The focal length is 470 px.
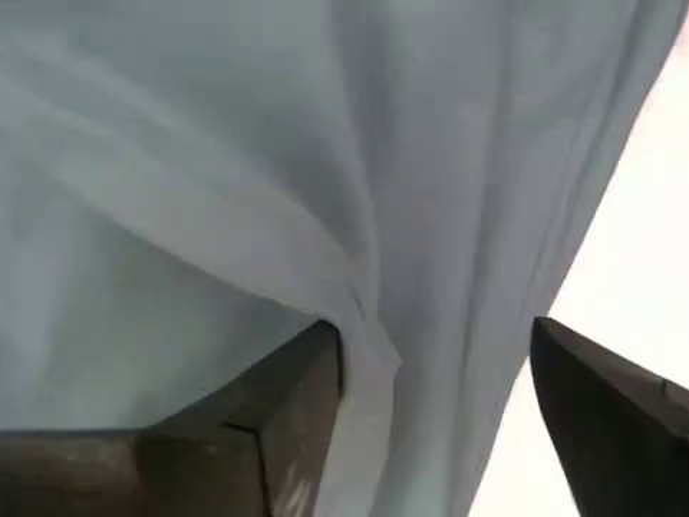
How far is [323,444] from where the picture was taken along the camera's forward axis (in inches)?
3.56

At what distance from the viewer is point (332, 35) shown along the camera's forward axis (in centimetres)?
15.5

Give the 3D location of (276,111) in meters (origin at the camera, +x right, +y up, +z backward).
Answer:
(-0.022, 0.049, -0.158)

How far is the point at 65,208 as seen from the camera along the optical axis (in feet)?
0.524

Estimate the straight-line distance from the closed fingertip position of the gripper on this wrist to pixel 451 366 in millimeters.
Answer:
68

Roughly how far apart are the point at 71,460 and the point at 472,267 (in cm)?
14.7

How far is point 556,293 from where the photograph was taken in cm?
17.7

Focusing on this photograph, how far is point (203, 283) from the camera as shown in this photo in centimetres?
16.4

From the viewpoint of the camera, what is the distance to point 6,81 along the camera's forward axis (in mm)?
151

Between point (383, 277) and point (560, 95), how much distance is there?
3.63 inches

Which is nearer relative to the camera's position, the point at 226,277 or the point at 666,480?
the point at 666,480

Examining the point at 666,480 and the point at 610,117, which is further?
the point at 610,117

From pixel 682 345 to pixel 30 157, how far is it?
25.9 cm

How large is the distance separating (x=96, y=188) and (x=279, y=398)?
0.400ft

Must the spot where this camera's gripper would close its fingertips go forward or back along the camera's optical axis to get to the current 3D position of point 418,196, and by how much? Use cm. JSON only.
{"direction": "forward", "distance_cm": 5.5}

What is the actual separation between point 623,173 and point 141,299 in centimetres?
19.2

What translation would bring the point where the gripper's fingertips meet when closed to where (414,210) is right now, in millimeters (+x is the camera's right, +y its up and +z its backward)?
(4, 36, -56)

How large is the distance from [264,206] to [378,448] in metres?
0.098

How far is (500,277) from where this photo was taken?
0.170 m

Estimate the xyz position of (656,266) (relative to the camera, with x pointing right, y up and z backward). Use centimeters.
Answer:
(13.3, -0.3, -18.5)

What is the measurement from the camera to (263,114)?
159 mm

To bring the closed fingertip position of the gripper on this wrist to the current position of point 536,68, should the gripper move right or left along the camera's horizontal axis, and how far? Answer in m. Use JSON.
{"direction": "right", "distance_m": 0.047}

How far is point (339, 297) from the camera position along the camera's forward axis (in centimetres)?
16.5

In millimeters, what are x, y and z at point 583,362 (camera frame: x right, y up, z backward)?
(42, -18, -76)

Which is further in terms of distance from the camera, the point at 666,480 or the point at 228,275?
the point at 228,275
